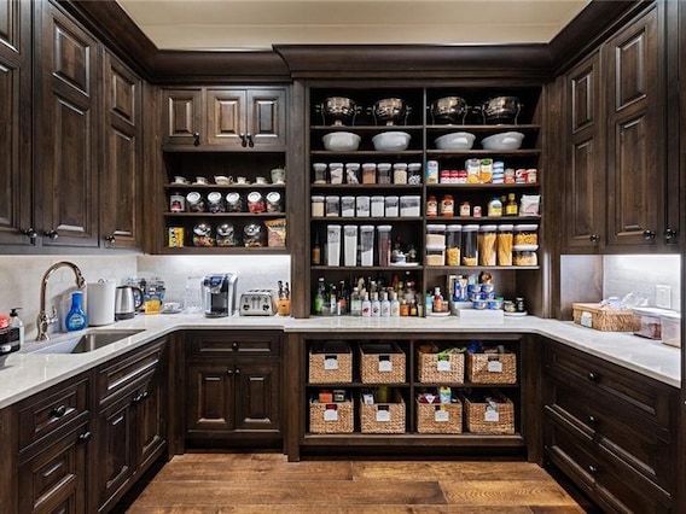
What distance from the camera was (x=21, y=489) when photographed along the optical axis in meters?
1.36

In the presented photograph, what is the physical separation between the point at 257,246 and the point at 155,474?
1602 millimetres

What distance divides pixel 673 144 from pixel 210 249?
2.81 metres

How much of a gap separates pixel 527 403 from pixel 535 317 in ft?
2.02

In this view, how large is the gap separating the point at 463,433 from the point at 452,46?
2568 mm

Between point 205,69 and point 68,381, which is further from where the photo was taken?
point 205,69

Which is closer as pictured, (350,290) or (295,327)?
(295,327)

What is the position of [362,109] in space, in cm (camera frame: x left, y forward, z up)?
(-16, 303, 115)

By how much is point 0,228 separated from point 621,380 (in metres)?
2.76

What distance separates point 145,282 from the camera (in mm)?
3096

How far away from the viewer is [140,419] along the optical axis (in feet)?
7.24

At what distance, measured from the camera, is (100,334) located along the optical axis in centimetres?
233

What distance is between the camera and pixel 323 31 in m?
2.94

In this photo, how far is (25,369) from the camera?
1572mm

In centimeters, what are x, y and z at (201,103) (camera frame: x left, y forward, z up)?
(104, 287, 113)

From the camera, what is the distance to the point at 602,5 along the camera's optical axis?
213 cm

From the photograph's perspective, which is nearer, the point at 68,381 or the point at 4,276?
the point at 68,381

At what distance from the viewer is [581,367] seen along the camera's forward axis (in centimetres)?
207

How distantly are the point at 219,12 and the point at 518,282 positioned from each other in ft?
9.88

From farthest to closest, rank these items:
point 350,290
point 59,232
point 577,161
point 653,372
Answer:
point 350,290 → point 577,161 → point 59,232 → point 653,372

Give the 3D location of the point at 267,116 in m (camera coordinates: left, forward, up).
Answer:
(0.55, 2.87, 1.03)

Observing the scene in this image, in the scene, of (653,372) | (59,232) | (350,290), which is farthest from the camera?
(350,290)

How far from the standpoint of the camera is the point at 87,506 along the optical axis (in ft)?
5.61
